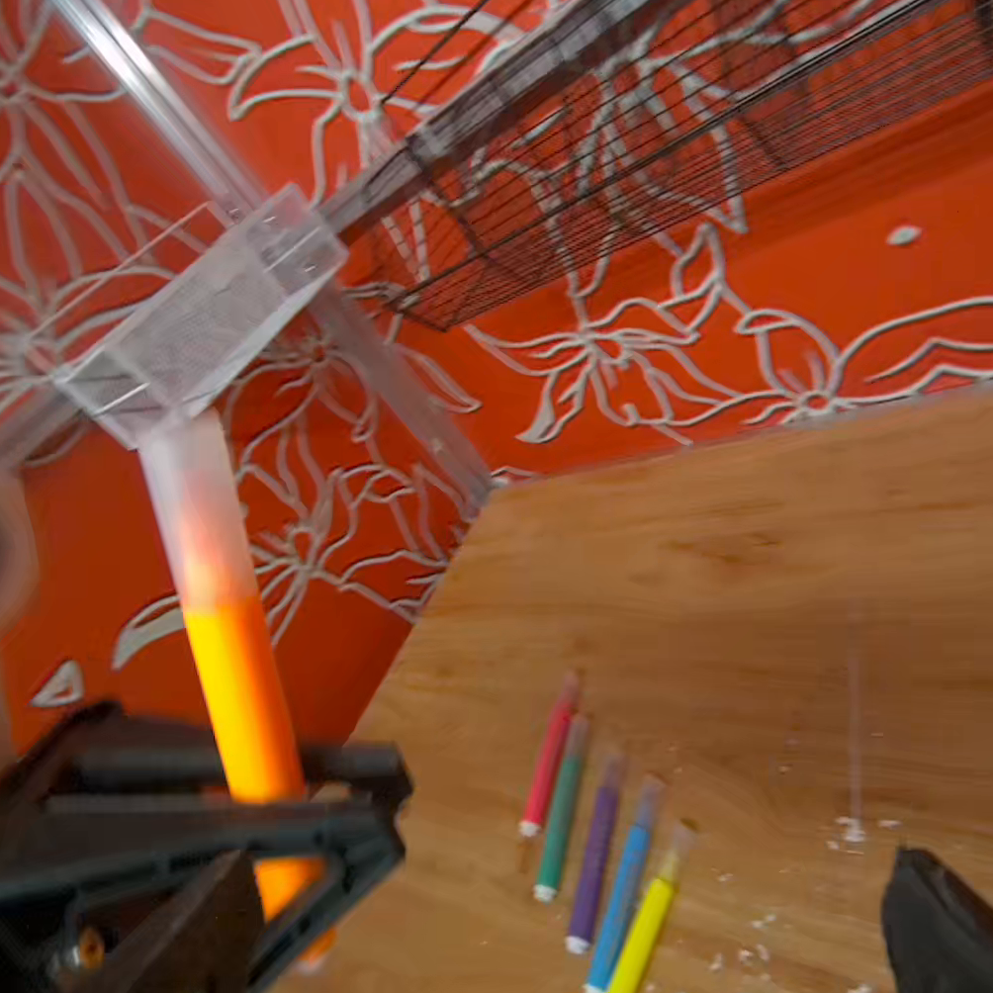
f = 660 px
What lateral and vertical jog brings the TCP onto the line toward the blue pen? Answer: 1.3 inches right, 13.1 inches down.
Estimate depth: the blue pen. Answer: 17.1 inches.
